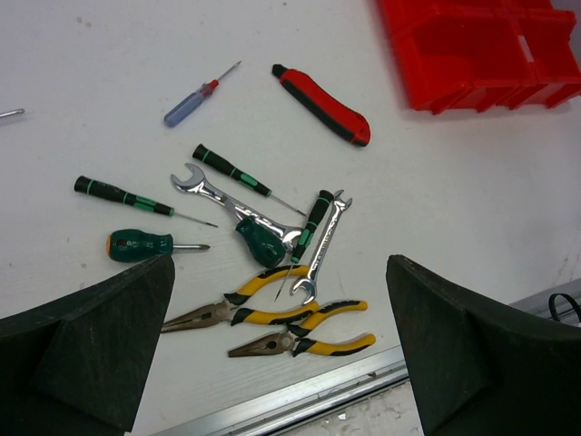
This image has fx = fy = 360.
Suppose I mirror this picture across its horizontal axis. Would the green screwdriver located at (130, 244) then appear on the right or left?
=> left
Drag the green screwdriver located at (130, 244) horizontally toward the nearest side edge of the frame. Which of its sides is at the back, left or right?
=> right
